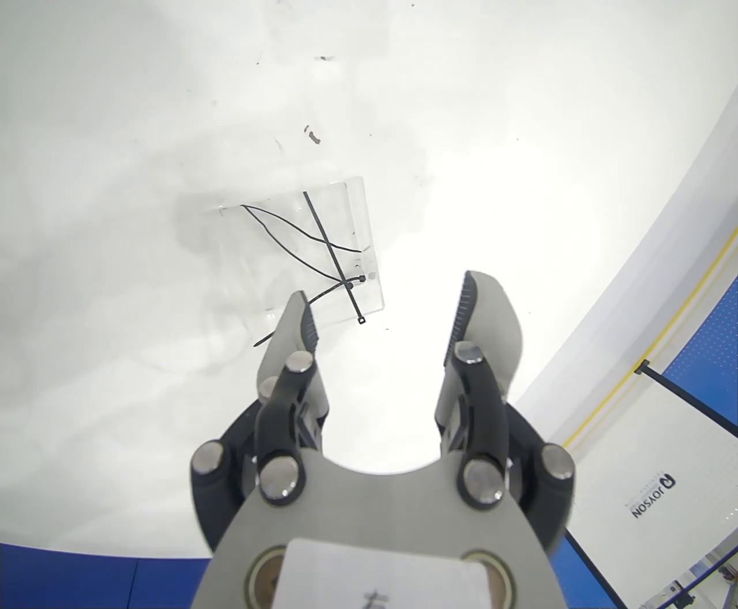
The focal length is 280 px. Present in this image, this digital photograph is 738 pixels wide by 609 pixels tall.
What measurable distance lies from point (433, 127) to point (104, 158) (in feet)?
0.67

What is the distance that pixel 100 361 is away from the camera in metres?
0.19

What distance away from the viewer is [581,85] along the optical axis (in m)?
0.21

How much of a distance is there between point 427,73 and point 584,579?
3.52 m

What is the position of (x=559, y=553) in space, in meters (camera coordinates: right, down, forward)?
(1.633, 2.283, 2.198)

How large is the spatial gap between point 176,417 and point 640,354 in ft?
9.88

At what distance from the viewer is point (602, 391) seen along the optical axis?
2.17m

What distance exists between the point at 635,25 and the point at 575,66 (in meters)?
0.08

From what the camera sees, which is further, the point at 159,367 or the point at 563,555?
the point at 563,555

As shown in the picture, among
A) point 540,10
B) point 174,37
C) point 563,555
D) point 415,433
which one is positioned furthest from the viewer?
point 563,555

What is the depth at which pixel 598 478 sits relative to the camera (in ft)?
7.27

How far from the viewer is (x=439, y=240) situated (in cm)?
23.0

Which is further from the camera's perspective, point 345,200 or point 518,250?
point 518,250

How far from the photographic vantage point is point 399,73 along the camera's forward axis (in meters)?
0.17

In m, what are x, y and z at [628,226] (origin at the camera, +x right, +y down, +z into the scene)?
(0.296, -0.080, 0.303)

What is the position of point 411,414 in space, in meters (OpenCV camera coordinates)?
(0.045, 0.142, 0.322)

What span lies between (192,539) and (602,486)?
3.15 m

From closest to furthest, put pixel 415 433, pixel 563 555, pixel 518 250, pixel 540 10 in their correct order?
pixel 540 10 → pixel 518 250 → pixel 415 433 → pixel 563 555

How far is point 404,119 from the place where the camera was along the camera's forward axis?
0.18 m

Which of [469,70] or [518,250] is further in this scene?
[518,250]

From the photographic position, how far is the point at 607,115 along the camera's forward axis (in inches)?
9.02

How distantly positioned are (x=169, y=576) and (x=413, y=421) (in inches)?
14.53

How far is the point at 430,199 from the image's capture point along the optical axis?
0.21 m
